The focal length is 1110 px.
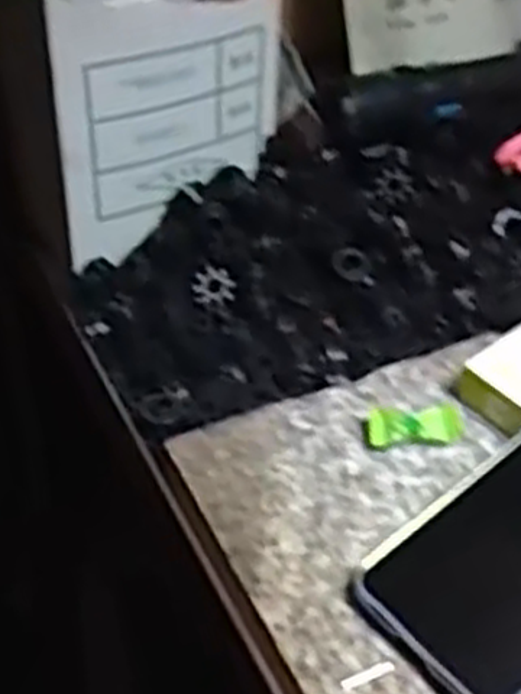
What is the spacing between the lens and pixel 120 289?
0.529 metres

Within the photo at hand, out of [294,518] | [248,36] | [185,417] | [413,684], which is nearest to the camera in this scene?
[413,684]

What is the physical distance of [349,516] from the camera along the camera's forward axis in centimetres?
42.5

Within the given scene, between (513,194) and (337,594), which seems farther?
(513,194)

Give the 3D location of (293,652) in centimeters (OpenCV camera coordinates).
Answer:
(1.1, 10.5, 38.1)

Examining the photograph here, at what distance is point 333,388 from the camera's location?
48.2cm

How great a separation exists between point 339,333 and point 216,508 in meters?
0.139

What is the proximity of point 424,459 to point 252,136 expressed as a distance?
0.204 meters

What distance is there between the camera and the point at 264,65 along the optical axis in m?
0.542

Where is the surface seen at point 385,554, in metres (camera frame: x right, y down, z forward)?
(0.045, 0.075, 0.399)

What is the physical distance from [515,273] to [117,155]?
0.646 feet

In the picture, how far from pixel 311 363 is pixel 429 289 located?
0.248 ft

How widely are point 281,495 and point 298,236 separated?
15.9 centimetres

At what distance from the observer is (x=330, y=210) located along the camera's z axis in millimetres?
550

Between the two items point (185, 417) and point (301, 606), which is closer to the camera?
point (301, 606)

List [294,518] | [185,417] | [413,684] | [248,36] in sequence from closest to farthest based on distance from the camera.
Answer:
[413,684], [294,518], [185,417], [248,36]

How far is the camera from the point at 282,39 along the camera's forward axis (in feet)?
1.765

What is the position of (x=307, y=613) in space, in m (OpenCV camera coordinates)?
(0.017, 0.094, 0.391)

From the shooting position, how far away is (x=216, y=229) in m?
0.536

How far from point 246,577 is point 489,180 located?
266 mm

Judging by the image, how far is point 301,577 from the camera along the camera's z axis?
40.4cm

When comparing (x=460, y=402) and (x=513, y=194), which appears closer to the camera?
(x=460, y=402)

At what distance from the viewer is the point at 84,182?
52.9cm
